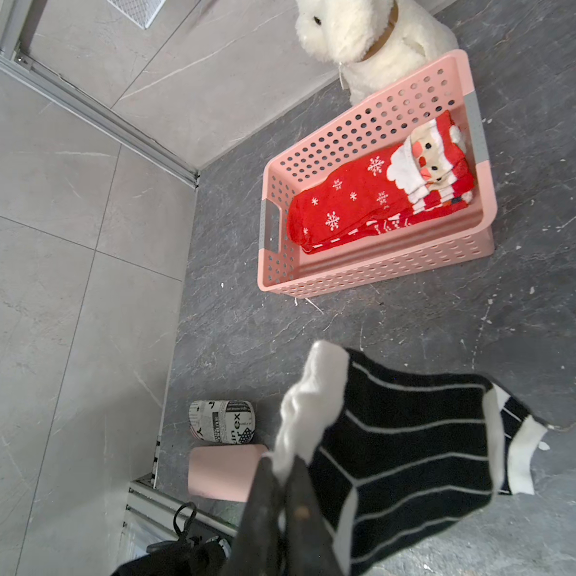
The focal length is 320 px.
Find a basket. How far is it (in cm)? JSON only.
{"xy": [453, 238], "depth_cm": 30.1}
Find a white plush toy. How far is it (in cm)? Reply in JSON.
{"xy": [369, 39], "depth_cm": 33.1}
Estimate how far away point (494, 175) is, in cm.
37.5
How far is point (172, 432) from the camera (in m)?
0.645
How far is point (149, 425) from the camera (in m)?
0.741
